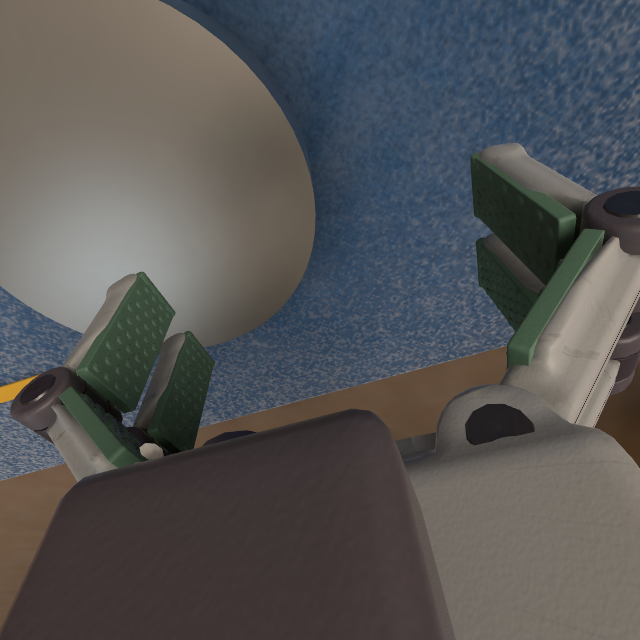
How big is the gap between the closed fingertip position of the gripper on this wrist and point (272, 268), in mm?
99

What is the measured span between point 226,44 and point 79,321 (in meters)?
0.190

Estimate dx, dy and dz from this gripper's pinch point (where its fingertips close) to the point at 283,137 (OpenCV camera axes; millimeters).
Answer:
(-18, -74, 45)

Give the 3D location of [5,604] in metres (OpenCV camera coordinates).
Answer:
(-0.693, 0.627, 0.813)

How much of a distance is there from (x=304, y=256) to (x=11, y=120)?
152 millimetres

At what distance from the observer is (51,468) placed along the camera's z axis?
0.468 m

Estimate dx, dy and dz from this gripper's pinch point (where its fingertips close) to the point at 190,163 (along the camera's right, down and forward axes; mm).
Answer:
(-65, -63, 50)

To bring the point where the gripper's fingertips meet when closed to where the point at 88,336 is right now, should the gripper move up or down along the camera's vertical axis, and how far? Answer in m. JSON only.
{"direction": "down", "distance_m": 0.020}

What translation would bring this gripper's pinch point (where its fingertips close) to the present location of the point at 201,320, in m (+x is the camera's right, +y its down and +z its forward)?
(-0.080, 0.016, 0.116)

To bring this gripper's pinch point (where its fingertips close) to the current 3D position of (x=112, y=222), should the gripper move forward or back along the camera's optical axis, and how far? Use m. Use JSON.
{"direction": "forward", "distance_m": 0.067}

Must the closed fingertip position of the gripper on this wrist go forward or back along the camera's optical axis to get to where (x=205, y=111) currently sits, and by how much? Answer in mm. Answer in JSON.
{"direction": "forward", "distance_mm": 36}

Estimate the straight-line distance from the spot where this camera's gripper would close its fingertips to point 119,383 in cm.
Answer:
7.2

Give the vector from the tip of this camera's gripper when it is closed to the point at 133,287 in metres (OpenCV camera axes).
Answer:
(-0.061, 0.005, -0.014)

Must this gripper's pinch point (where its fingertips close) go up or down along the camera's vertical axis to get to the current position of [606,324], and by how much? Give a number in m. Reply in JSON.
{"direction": "down", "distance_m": 0.016}

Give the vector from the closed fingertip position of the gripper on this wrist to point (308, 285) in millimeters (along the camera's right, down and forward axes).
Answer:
(-9, -12, 158)

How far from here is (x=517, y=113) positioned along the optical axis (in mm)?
221

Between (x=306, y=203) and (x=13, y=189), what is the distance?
14.9cm

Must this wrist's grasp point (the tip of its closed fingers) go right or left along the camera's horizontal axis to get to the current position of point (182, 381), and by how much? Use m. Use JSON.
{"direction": "left", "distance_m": 0.049}

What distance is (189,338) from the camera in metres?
0.145

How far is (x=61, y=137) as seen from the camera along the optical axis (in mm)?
174
